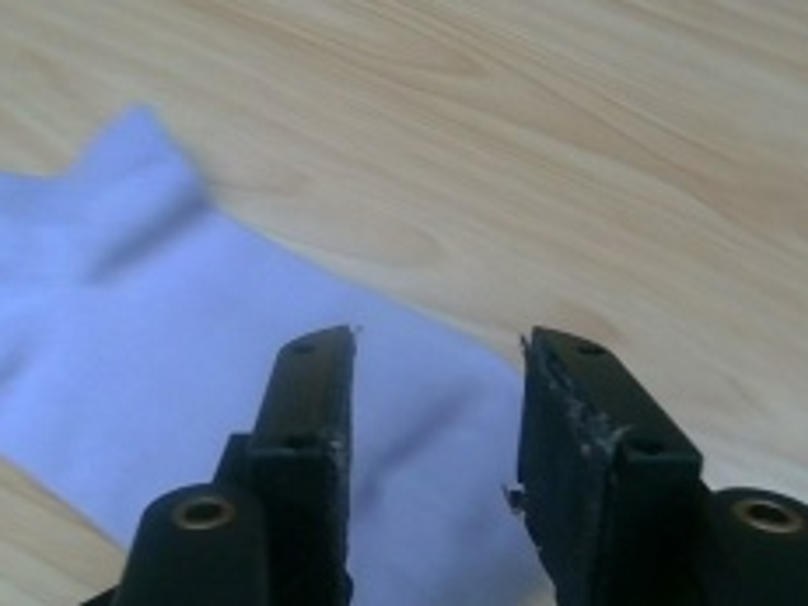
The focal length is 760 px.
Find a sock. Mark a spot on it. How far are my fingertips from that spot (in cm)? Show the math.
Where the fingertips would meet: pixel (422, 404), depth ≈ 11.2 cm
Sock: pixel (71, 317), depth ≈ 19.1 cm
Forward = object depth − fingertip depth = 19.1 − 11.2 = 7.9 cm
Right of the fingertips ≈ -8.2 cm
Down from the fingertips ≈ -1.7 cm
Straight-line distance = √(forward² + right² + down²) = √(7.9² + (-8.2)² + (-1.7)²) = 11.5 cm
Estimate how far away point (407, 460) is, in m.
0.18
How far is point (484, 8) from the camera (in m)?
0.24
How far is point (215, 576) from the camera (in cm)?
6.3
